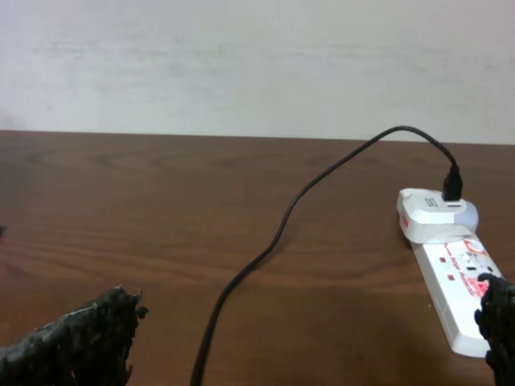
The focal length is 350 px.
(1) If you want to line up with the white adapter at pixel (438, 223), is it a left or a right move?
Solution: With the gripper as reference, the white adapter sits to the right.
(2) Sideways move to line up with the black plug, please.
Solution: With respect to the gripper tips, the lateral displacement of the black plug is 15.0 centimeters to the right.
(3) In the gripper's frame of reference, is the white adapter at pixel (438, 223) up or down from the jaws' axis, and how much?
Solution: In the gripper frame, the vertical correction needed to align with the white adapter at pixel (438, 223) is 9.4 centimeters down.
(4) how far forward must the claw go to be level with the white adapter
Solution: Along the tool axis, the white adapter sits beyond the tool tip by 21.6 centimeters.
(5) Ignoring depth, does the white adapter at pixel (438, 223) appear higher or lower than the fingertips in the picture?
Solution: The white adapter at pixel (438, 223) is higher in the picture.
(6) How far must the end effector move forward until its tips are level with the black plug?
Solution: The black plug lies ahead of the gripper tips, along the gripper axis, by 23.8 centimeters.
